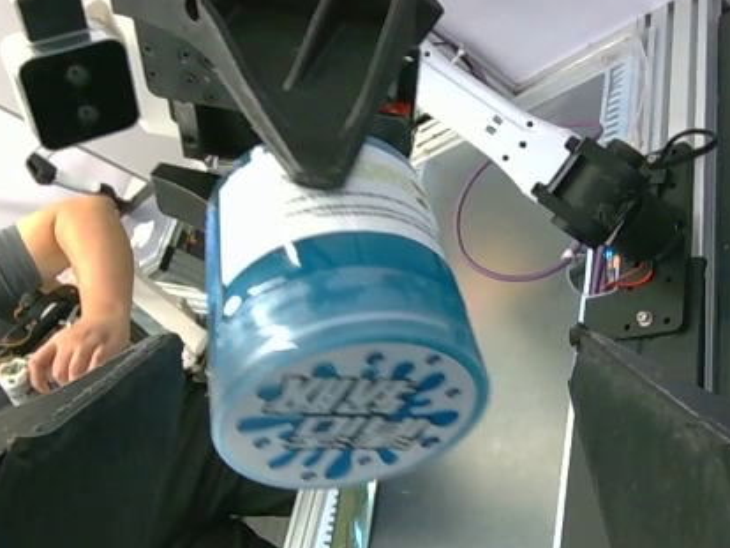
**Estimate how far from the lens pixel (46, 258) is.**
The estimated depth of pixel (46, 258) from the camera is 108.5 cm.

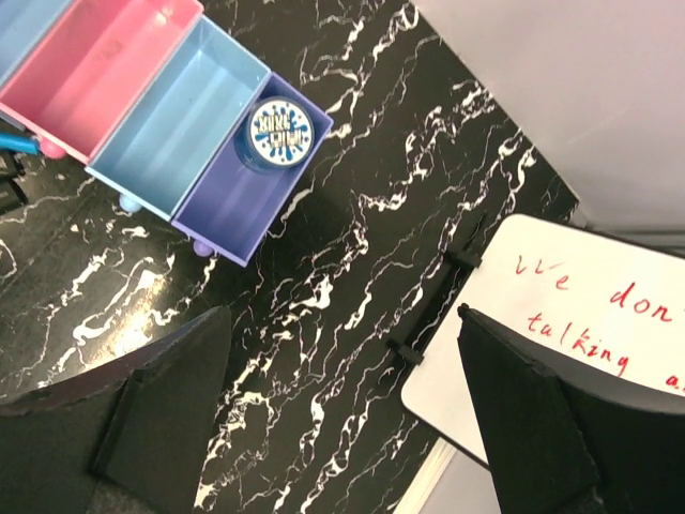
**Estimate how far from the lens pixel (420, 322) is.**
The estimated depth of pixel (420, 322) from the camera is 54.7 cm.

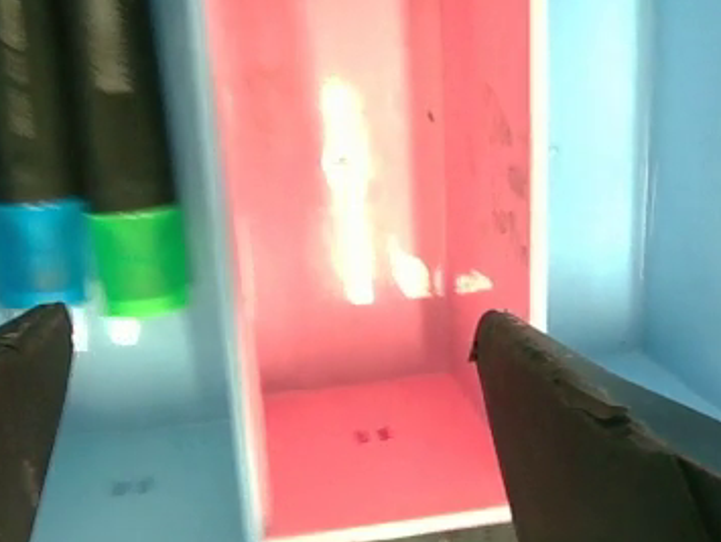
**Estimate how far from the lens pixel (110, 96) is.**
The estimated depth of pixel (110, 96) from the camera is 21.2 cm.

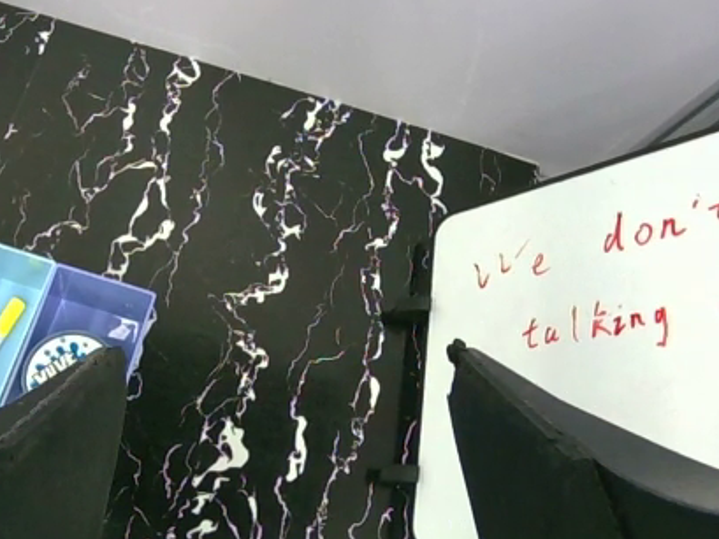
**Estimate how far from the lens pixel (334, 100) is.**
The estimated depth of pixel (334, 100) from the camera is 69.3 cm.

